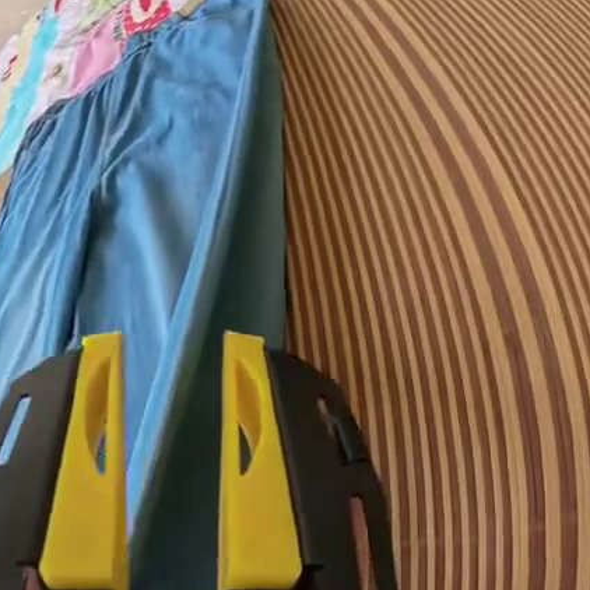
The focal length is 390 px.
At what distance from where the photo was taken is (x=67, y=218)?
0.341 metres

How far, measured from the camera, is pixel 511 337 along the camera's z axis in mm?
220

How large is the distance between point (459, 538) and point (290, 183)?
26.5cm

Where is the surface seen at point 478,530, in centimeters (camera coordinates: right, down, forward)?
(11.0, 12.0, 18.7)

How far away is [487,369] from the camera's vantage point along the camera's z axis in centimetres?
21.8

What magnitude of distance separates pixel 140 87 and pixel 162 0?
30.6 cm

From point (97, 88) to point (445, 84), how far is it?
1.349 feet

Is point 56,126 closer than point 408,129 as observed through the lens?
No

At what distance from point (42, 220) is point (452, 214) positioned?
404 millimetres

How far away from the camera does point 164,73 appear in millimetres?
386

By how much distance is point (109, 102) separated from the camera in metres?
0.403

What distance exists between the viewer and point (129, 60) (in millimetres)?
421

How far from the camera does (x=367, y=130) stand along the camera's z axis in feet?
0.993

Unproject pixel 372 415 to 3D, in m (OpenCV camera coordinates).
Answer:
(0.048, 0.069, 0.231)

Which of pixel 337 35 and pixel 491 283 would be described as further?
pixel 337 35

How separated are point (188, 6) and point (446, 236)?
490 millimetres

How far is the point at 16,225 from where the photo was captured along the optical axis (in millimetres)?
402

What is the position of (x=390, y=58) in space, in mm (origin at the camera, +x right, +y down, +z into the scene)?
(94, -203, 318)

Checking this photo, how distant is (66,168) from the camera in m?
0.396

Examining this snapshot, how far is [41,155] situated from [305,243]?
1.353 feet
